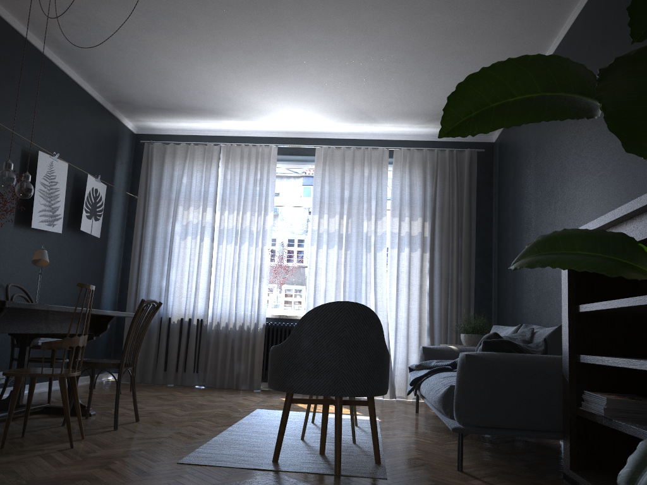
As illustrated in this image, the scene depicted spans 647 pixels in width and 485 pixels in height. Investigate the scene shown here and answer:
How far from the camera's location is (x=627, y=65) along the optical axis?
61 centimetres

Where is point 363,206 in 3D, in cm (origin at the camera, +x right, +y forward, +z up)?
(45, 627, 50)

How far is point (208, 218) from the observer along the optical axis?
646cm

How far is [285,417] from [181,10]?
3.12 meters

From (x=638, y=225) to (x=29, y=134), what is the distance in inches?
182

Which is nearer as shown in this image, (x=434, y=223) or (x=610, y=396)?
(x=610, y=396)

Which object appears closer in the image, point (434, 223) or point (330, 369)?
point (330, 369)

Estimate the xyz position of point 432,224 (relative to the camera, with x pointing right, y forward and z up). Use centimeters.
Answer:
(120, 618, 30)

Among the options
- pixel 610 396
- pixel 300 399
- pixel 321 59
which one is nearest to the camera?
pixel 610 396

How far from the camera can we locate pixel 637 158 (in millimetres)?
2947

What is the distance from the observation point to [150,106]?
6.10 metres

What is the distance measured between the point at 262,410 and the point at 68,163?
119 inches

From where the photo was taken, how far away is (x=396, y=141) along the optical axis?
21.6 ft

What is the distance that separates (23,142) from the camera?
4672 millimetres

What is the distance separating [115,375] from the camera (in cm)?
640

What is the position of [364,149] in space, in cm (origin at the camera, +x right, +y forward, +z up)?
(46, 636, 115)

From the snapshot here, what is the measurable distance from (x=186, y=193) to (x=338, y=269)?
1987mm

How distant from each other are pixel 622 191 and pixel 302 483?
2.31m

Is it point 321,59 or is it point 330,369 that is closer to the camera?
point 330,369

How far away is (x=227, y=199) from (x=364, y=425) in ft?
10.9

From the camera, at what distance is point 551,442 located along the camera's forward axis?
3.81 meters

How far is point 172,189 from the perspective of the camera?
6543 millimetres

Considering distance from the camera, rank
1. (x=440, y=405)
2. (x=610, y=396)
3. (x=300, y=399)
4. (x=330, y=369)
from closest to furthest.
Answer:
(x=610, y=396) → (x=330, y=369) → (x=300, y=399) → (x=440, y=405)
